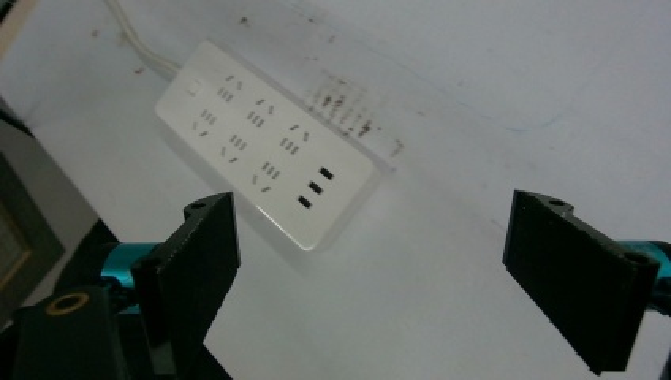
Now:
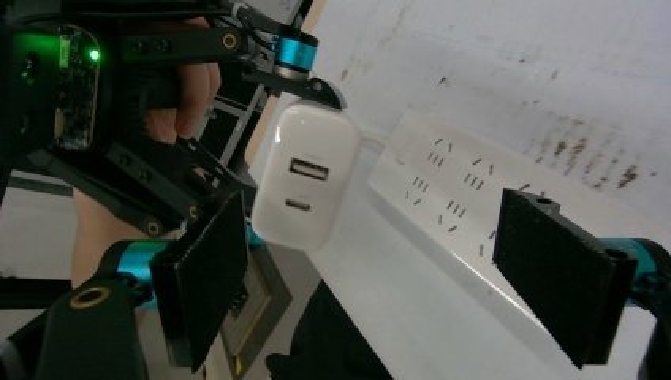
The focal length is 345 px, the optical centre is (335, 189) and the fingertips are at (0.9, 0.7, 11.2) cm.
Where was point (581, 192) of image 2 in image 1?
[335, 137]
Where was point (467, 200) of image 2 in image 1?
[248, 135]
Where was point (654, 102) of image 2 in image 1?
[386, 76]
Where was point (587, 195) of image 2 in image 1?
[339, 140]
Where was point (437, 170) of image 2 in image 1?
[225, 105]
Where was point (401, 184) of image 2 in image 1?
[189, 115]
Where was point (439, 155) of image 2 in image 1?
[228, 92]
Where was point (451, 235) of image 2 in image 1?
[232, 165]
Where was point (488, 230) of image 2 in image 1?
[261, 162]
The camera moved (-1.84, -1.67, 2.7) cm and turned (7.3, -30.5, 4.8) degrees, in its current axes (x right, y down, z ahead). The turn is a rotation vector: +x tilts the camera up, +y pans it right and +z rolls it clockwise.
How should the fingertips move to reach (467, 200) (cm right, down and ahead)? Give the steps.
In image 1: (248, 135)
Lens distortion: small
Without the rotation = (248, 135) rotated by (-7.3, 30.5, -4.8) degrees = (434, 180)
Disparity in x = 434 - 467 = -33 px
Pixels from centre = 434 - 335 = 99 px
Depth = (focal length · move right - pixels from centre · move ahead) / disparity = (345 · (-1.84) - 99 · 2.7) / (-33) = (-634.8 - 267.3) / (-33) = -902.1 / (-33) = 27.3 cm
Right of the camera = (x - centre x) · depth / focal length = (467 - 335) · 27.3 / 345 = 10.4 cm
Down from the camera = (y - centre y) · depth / focal length = (200 - 189) · 27.3 / 345 = 0.9 cm
Offset = (right, down, depth) - fingertips = (10.4, 0.9, 27.3) - (0.9, 0.7, 11.2) = (9.5, 0.2, 16.1) cm
Between the fingers? no
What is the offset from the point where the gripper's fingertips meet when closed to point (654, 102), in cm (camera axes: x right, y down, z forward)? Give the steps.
In image 1: (386, 76)
Lens distortion: small
Without the rotation = (386, 76) rotated by (-7.3, 30.5, -4.8) degrees = (595, 88)
Disparity in x = 595 - 654 = -59 px
Pixels from centre = 595 - 335 = 260 px
Depth = (focal length · move right - pixels from centre · move ahead) / disparity = (345 · (-1.84) - 260 · 2.7) / (-59) = (-634.8 - 702) / (-59) = -1336.8 / (-59) = 22.7 cm
Right of the camera ≈ 21.2 cm
Down from the camera ≈ -5.8 cm
Offset = (right, down, depth) - fingertips = (21.2, -5.8, 22.7) - (0.9, 0.7, 11.2) = (20.3, -6.5, 11.5) cm
Between the fingers? no
